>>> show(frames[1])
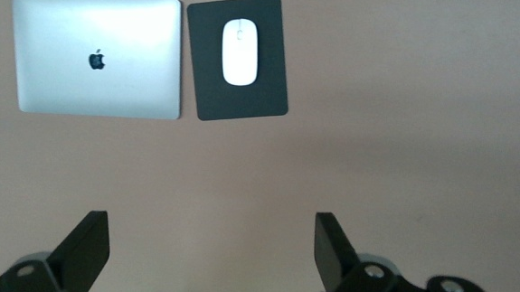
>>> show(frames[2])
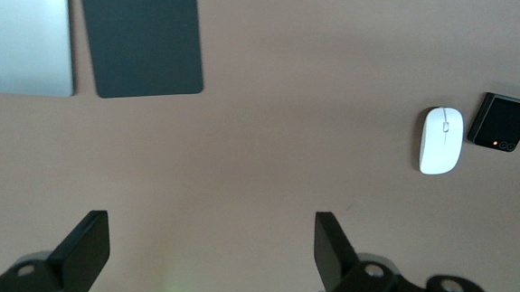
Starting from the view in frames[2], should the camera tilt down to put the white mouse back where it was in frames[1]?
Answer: Yes.
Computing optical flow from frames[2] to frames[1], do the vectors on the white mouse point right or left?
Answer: Left.
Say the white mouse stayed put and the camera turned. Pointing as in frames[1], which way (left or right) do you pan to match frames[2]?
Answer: Left.
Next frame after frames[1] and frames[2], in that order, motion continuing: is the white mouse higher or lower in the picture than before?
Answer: Lower.
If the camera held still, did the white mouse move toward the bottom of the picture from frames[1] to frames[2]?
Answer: Yes.
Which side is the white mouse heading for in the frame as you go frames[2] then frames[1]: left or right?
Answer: Left.
